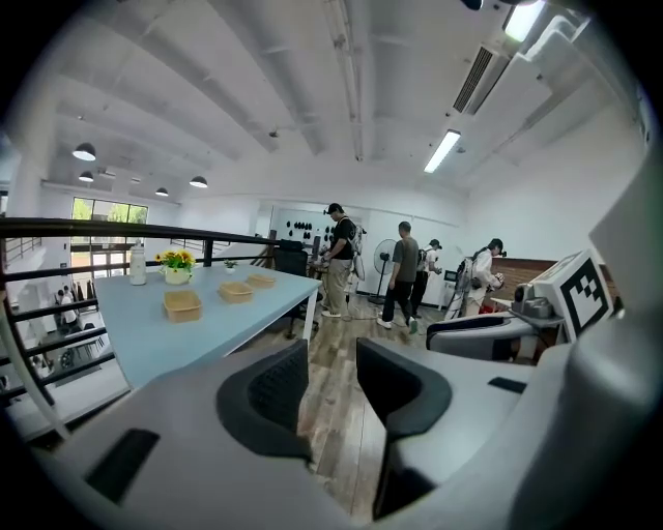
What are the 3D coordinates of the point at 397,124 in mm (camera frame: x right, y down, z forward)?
(1200, -2560, 2181)

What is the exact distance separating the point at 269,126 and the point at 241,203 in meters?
2.471

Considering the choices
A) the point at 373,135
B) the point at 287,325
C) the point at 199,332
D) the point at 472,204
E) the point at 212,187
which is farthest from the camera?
the point at 212,187

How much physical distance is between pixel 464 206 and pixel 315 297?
14.283ft

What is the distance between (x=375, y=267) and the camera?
3.579m

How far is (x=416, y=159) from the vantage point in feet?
9.955

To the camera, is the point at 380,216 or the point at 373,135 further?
the point at 380,216

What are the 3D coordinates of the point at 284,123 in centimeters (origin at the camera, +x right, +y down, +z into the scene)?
(-104.8, -311.4, 269.8)

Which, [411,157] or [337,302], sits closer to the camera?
[337,302]

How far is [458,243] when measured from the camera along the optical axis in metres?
3.271

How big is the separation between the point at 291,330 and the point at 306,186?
3.672m

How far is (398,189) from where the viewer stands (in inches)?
137.07

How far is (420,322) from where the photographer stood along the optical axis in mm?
2594

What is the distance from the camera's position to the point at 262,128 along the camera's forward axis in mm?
2914

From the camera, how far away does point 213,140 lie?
9.692ft

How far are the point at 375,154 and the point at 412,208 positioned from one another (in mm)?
1615

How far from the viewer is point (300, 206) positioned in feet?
18.668
